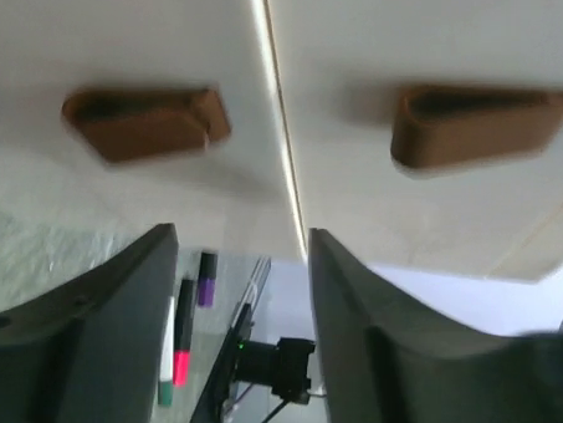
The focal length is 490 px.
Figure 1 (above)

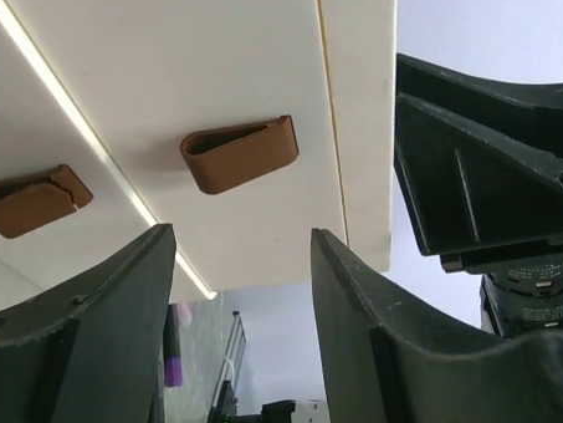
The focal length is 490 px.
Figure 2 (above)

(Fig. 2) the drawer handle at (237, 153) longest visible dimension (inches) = 1.4
